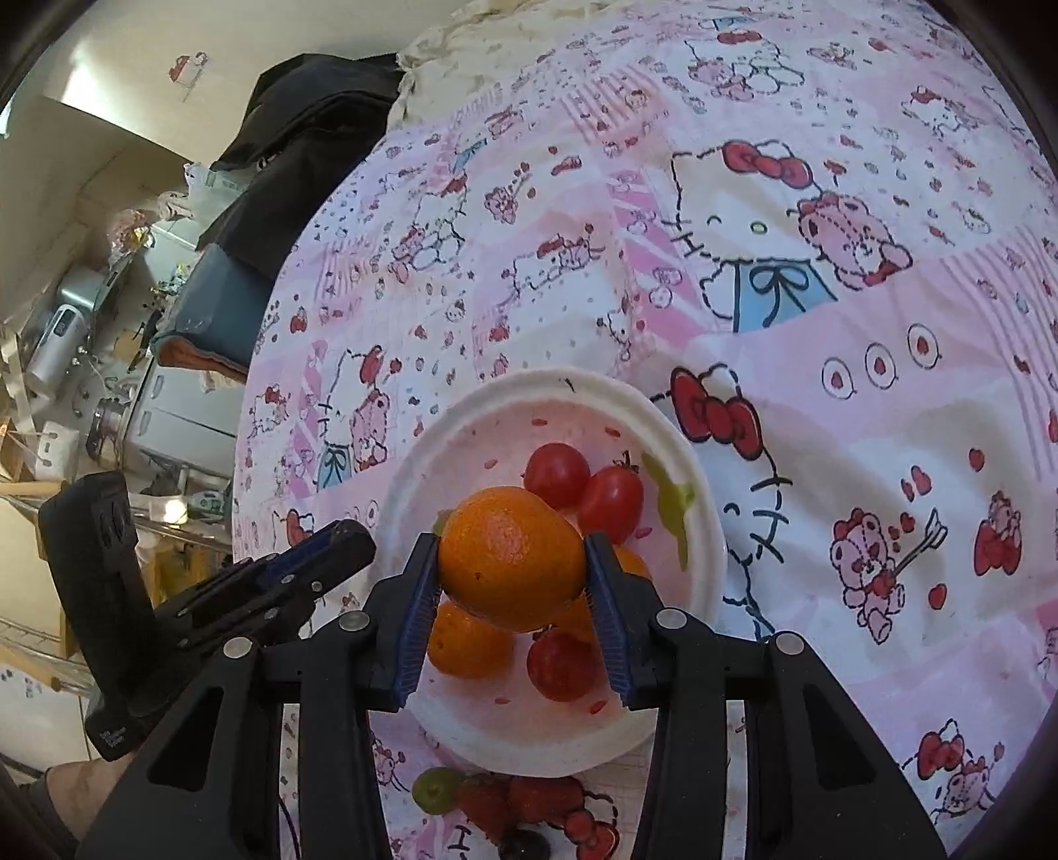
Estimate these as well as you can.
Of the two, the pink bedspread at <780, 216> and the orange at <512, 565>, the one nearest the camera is the orange.
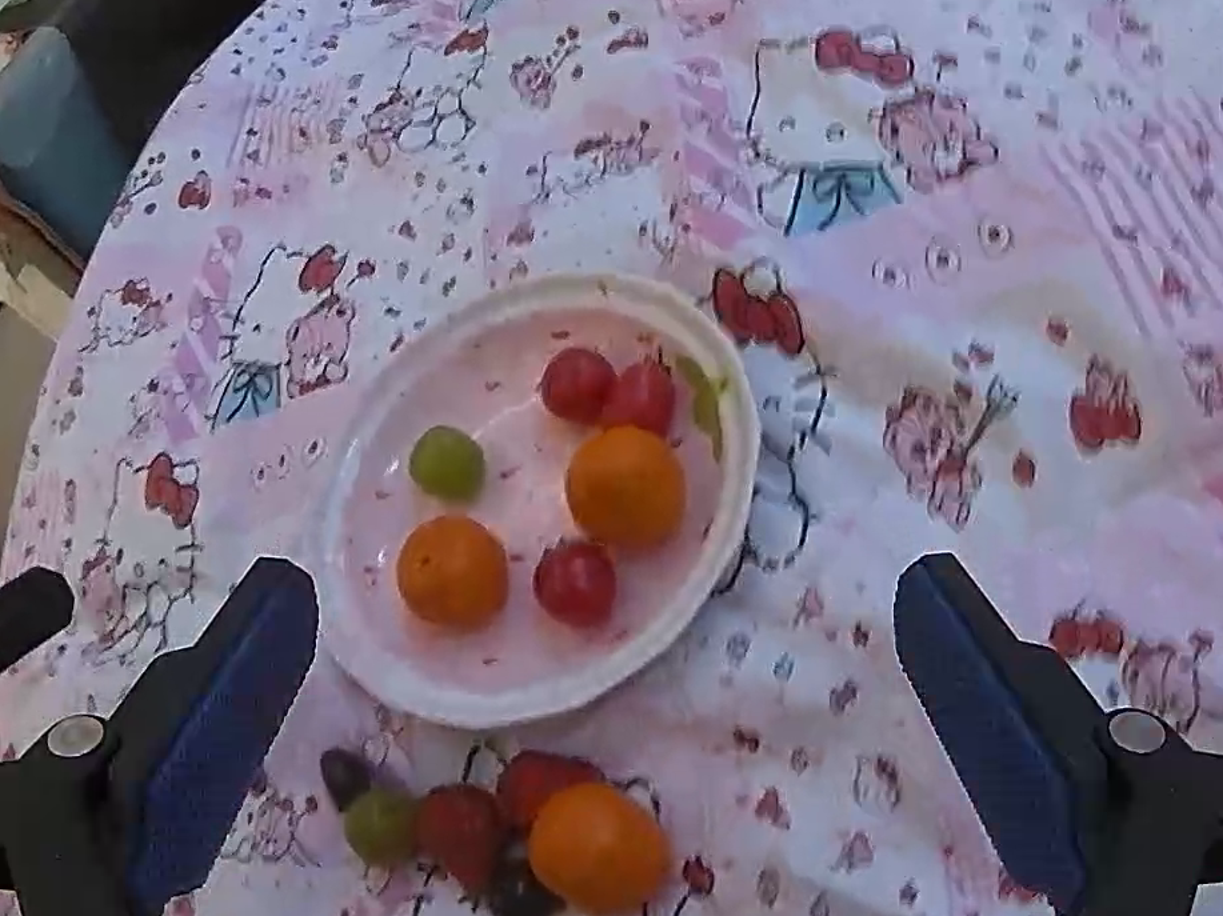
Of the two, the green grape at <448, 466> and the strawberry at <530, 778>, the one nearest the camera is the strawberry.
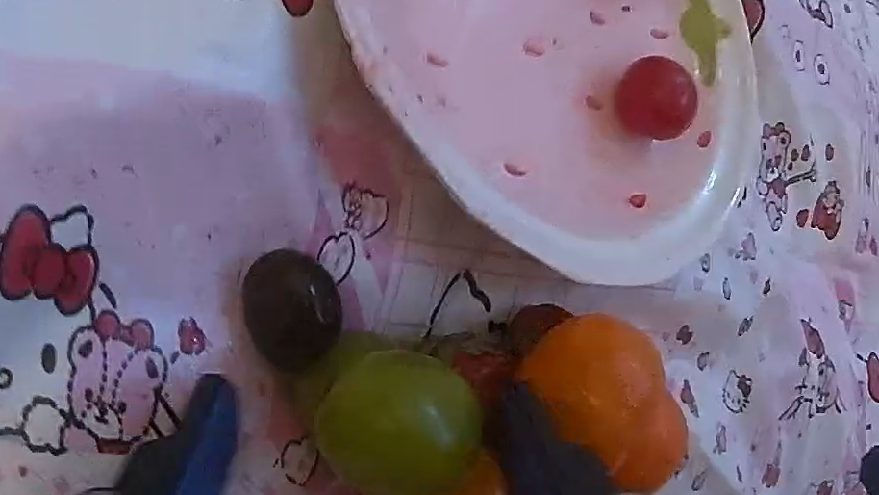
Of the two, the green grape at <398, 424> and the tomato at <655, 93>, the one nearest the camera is the green grape.
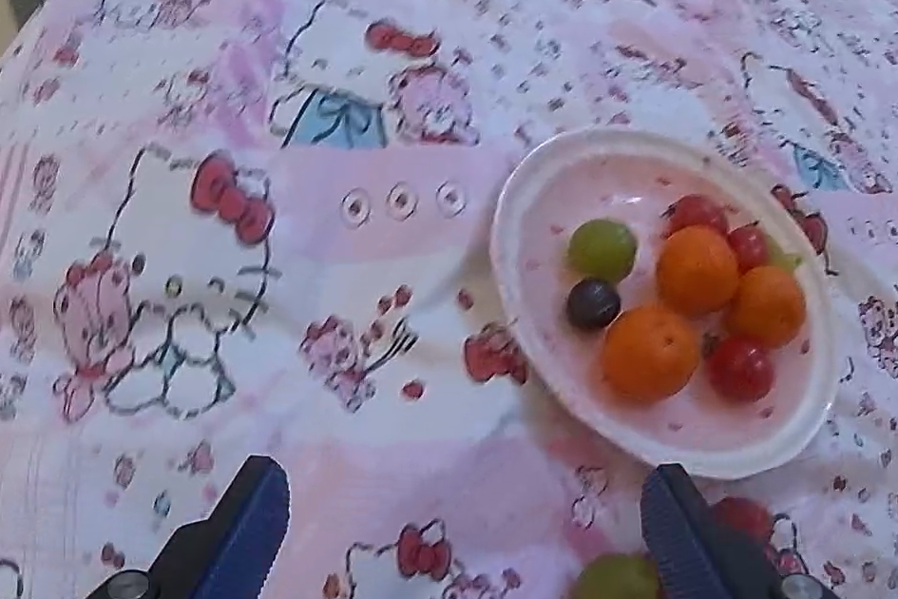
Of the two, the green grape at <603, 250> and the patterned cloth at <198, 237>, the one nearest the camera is the patterned cloth.
